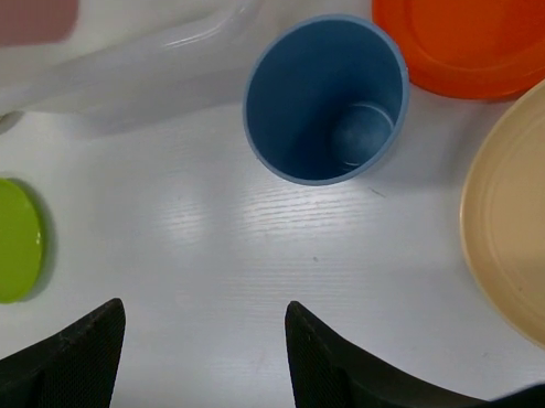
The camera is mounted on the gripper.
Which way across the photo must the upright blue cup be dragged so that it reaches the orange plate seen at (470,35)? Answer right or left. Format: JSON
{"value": "right"}
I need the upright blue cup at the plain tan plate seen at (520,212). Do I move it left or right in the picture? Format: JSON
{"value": "right"}
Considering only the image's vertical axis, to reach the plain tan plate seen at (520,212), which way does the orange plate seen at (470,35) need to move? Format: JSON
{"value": "down"}
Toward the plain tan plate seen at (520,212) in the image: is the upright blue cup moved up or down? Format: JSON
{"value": "down"}
